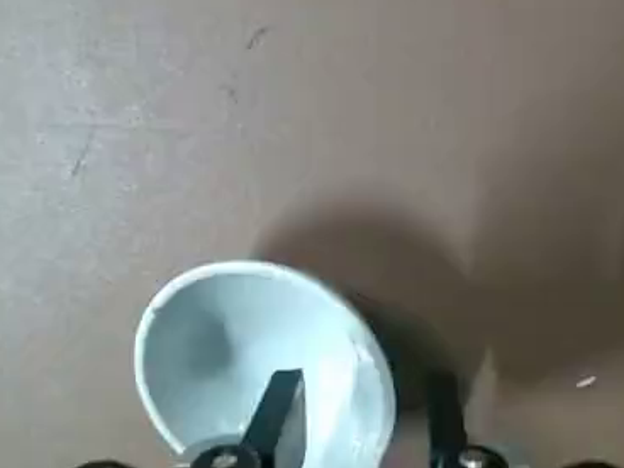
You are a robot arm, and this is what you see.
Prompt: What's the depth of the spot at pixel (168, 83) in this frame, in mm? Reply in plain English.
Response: Looking through the camera, the spot at pixel (168, 83) is about 167mm away.

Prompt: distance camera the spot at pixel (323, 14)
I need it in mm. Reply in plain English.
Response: Seen from the camera, the spot at pixel (323, 14) lies at a depth of 148mm.

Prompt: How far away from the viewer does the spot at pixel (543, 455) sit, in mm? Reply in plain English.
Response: From where the picture was taken, the spot at pixel (543, 455) is about 171mm away.

